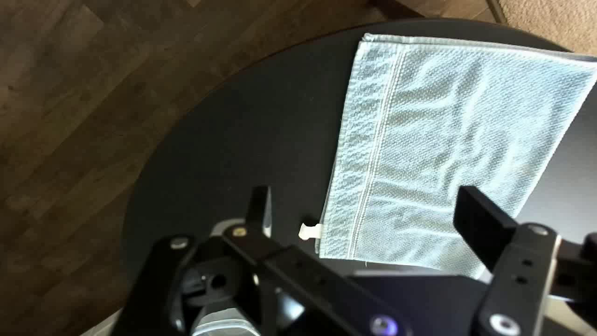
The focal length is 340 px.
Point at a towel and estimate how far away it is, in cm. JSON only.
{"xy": [443, 150], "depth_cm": 53.4}
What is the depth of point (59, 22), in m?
1.139
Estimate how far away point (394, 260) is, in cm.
66.9
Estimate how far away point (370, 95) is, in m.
0.486
